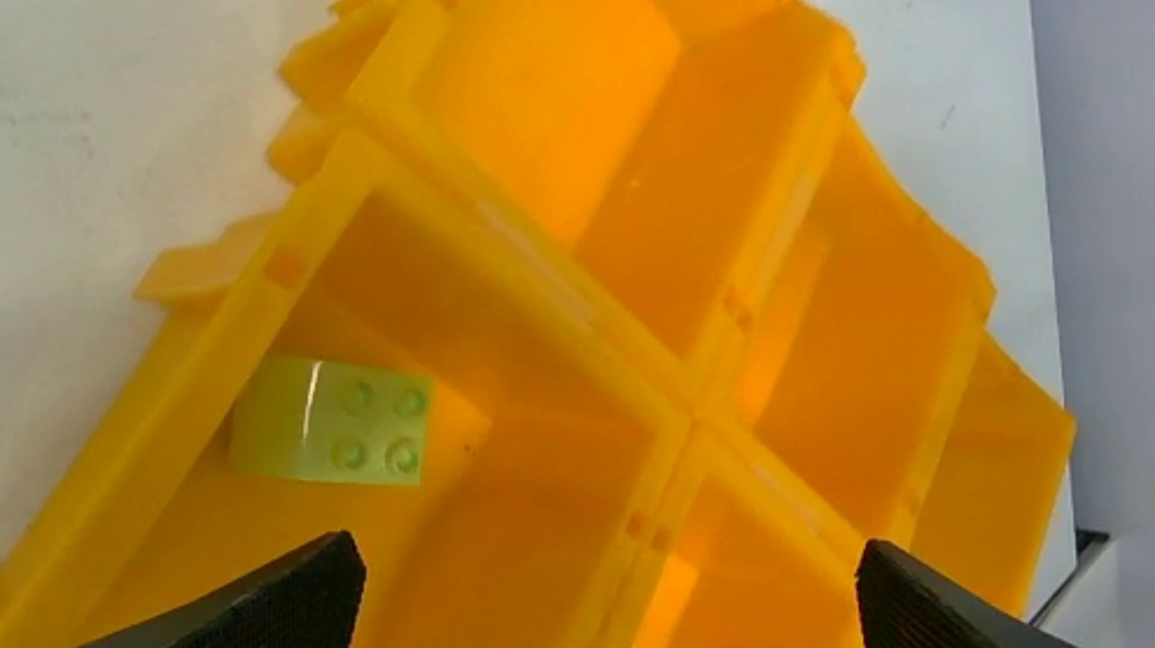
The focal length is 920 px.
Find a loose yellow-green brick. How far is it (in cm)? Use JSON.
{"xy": [337, 423], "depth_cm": 23.8}
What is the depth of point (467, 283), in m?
0.209
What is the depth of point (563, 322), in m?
0.220
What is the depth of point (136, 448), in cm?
15.6
